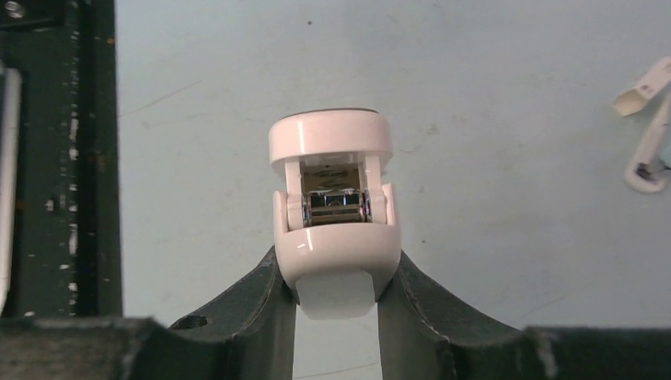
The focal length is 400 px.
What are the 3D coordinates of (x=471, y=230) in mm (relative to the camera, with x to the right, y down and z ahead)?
(109, 33, 315)

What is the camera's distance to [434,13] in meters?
0.388

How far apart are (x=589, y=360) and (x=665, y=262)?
0.372m

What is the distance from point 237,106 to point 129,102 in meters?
0.095

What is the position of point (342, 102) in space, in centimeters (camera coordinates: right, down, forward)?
(0.7, -7.7, 35.3)

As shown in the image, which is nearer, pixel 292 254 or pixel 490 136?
pixel 292 254

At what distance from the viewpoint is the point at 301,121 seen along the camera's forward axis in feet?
0.280

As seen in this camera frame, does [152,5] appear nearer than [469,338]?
No

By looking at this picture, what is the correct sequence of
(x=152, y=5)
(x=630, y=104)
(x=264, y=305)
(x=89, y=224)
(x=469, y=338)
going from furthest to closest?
(x=152, y=5)
(x=630, y=104)
(x=89, y=224)
(x=264, y=305)
(x=469, y=338)

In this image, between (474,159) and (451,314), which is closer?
(451,314)

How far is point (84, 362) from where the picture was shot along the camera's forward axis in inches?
1.24

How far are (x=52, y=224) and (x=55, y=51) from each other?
166mm

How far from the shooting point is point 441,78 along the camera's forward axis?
36.3 cm

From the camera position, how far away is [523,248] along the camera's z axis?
0.310 metres

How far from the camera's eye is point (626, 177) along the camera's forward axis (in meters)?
0.331

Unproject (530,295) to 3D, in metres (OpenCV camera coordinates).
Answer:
(0.150, 0.081, 0.298)

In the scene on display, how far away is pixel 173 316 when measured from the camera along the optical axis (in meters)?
0.291

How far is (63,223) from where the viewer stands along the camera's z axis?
0.313 metres

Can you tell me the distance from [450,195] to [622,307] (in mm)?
156

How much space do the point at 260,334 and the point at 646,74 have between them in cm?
41.0

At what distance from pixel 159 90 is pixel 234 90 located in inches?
2.60

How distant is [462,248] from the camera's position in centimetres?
31.0

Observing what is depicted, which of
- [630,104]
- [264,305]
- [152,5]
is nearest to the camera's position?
[264,305]
